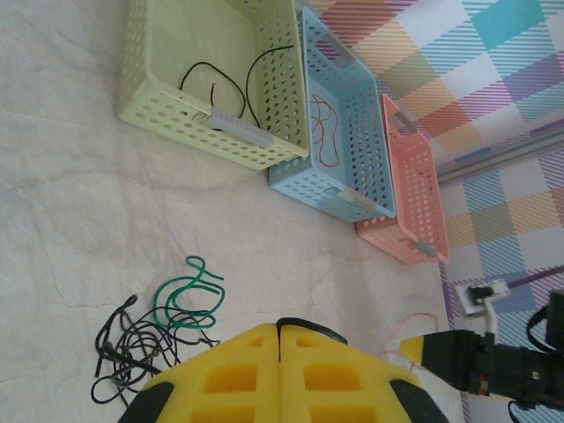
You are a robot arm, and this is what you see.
The distance between the camera and the surface at x=141, y=360 comes out to 28.7 centimetres.
Comparing the surface at x=63, y=34 with the surface at x=391, y=78, the nearer to the camera is the surface at x=63, y=34.
Measured from the camera, the surface at x=404, y=92 is 71.6 centimetres away.
Between the surface at x=360, y=386 and the surface at x=461, y=40, the lens is nearest to the surface at x=360, y=386.
The surface at x=455, y=306 has a depth from the camera of 84.8 centimetres.
